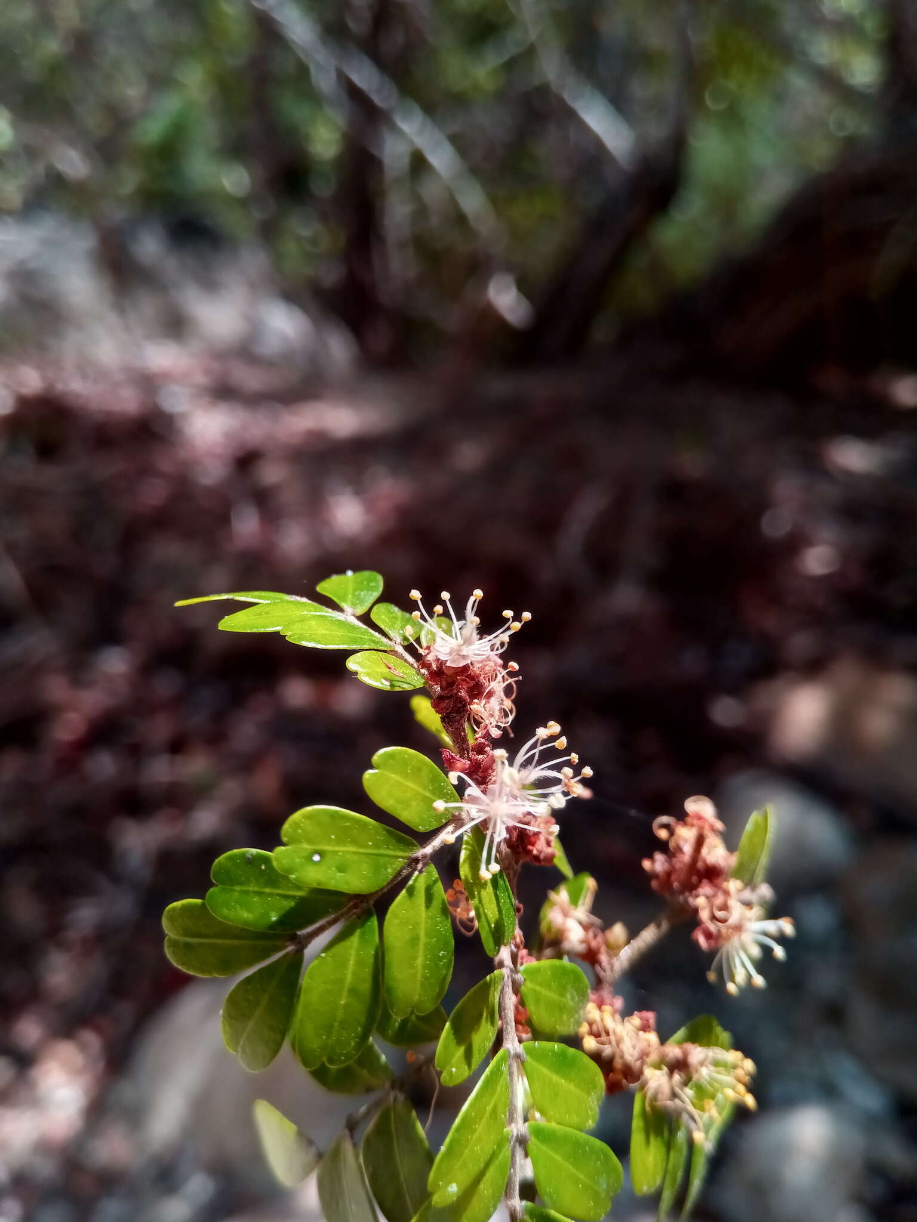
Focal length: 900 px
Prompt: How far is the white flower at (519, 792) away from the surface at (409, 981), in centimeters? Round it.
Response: The 3D distance between the white flower at (519, 792) and the surface at (409, 981) comes to 2 cm.

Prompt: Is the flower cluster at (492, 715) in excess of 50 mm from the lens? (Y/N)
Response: Y.

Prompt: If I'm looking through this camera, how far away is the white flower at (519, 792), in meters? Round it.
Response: The white flower at (519, 792) has a depth from the camera of 0.09 m.

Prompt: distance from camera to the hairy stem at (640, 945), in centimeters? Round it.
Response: Measured from the camera, the hairy stem at (640, 945) is 11 cm away.

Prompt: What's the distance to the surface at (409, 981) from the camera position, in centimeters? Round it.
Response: The surface at (409, 981) sits 8 cm from the camera.

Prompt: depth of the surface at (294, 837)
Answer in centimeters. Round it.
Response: The range from the camera to the surface at (294, 837) is 8 cm.

